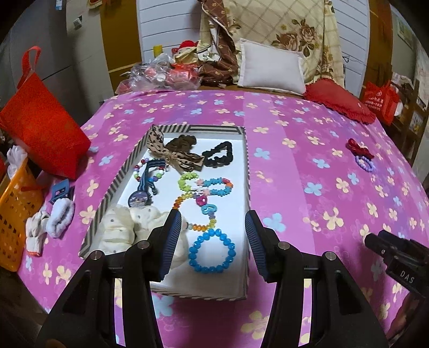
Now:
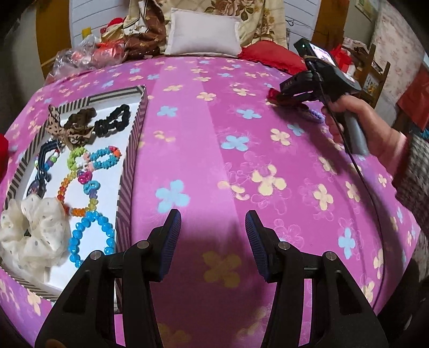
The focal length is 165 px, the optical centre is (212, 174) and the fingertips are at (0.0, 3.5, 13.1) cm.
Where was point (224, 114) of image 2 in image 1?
[304, 162]
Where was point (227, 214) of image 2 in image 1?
[308, 241]
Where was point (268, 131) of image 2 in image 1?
[335, 180]
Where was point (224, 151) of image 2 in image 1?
[306, 195]
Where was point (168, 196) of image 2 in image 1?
[272, 224]
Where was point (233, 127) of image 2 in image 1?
[312, 175]
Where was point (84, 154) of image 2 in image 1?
[197, 179]
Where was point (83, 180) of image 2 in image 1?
[200, 202]
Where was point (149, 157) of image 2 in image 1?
[255, 192]
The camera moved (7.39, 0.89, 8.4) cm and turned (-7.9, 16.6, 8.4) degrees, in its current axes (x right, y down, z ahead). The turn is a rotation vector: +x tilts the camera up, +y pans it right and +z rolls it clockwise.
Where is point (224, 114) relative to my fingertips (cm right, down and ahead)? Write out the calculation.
Match in image 1: (304, 162)
Lens distortion: too large to triangulate
Depth: about 27.7 cm
Right of the camera: about 2.2 cm
Down from the camera: about -10.7 cm
Offset = (right, down, depth) - fingertips = (2.2, -10.7, 27.7) - (0.0, 3.5, 13.1) = (2.2, -14.2, 14.6) cm
If I closed now, would that point be between the fingertips? no
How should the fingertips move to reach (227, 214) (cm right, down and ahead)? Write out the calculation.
Match in image 1: (308, 241)
Lens distortion: too large to triangulate
Depth: about 16.6 cm
Right of the camera = (x - centre x) * depth / focal length = (227 - 212) * 16.6 / 165 = 1.5 cm
Down from the camera = (y - centre y) * depth / focal length = (214 - 174) * 16.6 / 165 = 4.0 cm
Offset = (right, down, depth) - fingertips = (1.5, 4.0, 16.6) - (0.0, 3.5, 13.1) = (1.5, 0.5, 3.5) cm
If I closed now, would that point be between the fingertips? no
